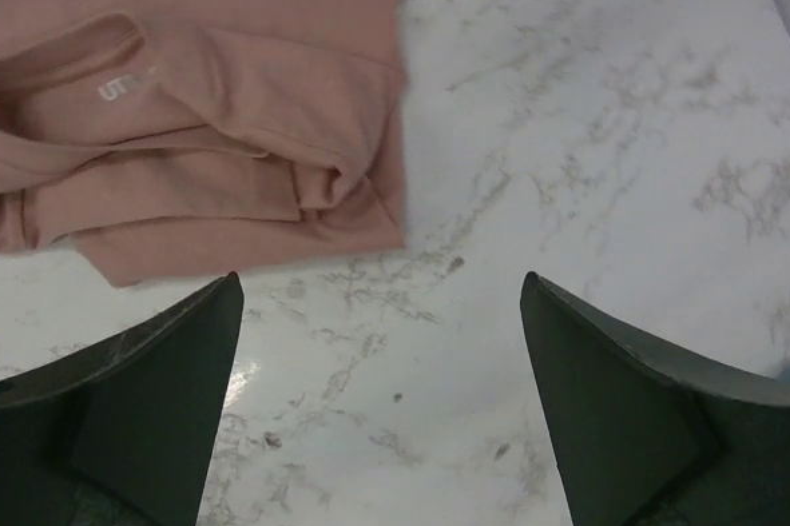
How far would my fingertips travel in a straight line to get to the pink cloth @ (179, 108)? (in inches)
About 8.2 in.

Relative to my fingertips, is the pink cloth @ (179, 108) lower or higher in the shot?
Higher.

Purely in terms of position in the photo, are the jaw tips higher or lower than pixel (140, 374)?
Higher.

